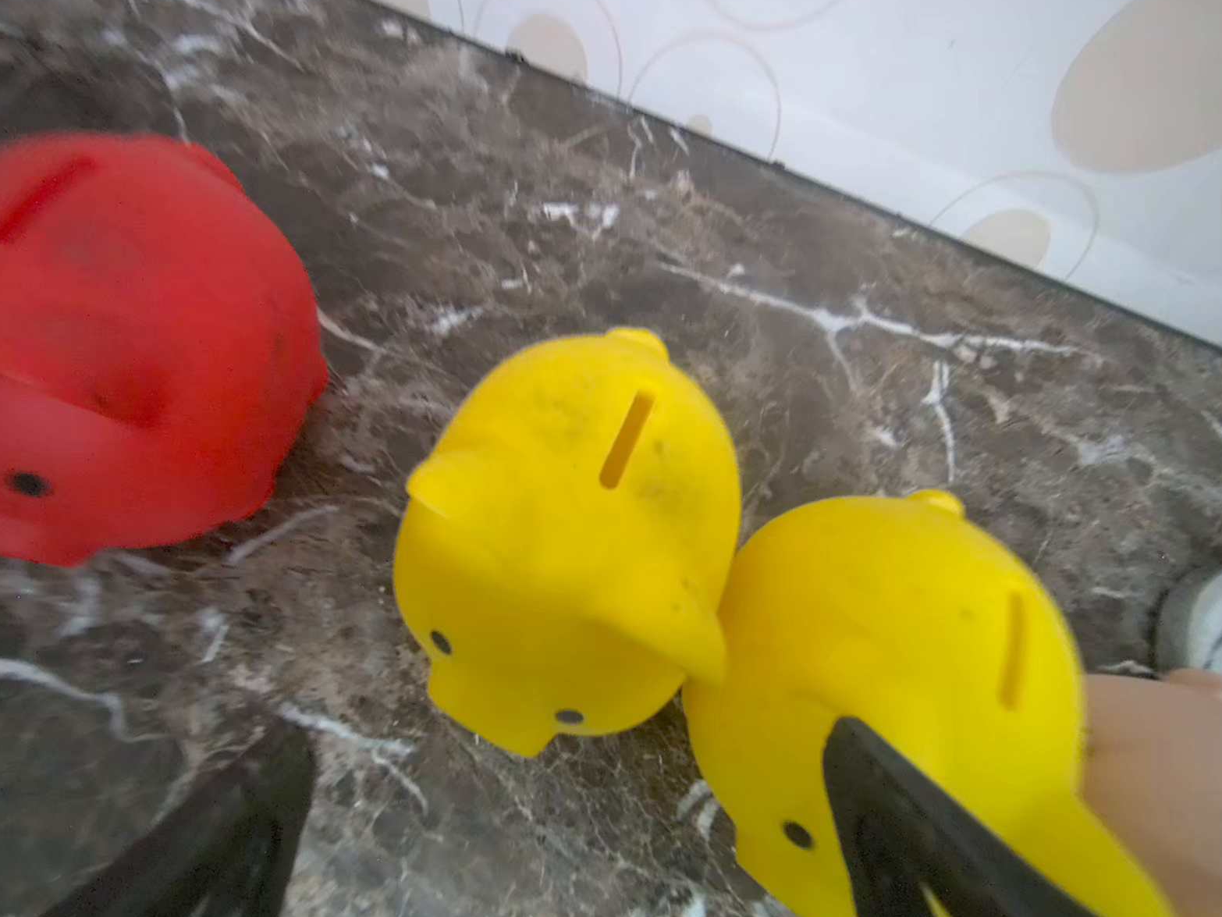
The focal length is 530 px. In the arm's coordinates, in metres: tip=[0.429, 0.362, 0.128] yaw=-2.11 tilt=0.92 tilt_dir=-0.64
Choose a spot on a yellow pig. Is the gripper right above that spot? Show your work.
Yellow pig: pixel (571, 540)
Going straight down, the gripper lands at: (546, 745)
Gap right in the picture: about 0.002 m
Gap up in the picture: about 0.040 m
Picture right, in the arm's axes = (cos(yaw), sin(yaw)) = (cos(-2.11), sin(-2.11)) = (-0.513, -0.858)
Picture up, in the arm's axes = (-sin(yaw), cos(yaw)) = (0.858, -0.513)
Move = gap right * picture right + gap up * picture up = 0.002 * (-0.513, -0.858) + 0.040 * (0.858, -0.513) = (0.033, -0.022) m
Target = tip + move = (0.429, 0.362) + (0.033, -0.022) = (0.462, 0.340) m
Length of the move = sqrt(0.033^2 + (-0.022)^2) = 0.040 m
Lined up (within 0.02 m)? 0.040 >= 0.02, so no
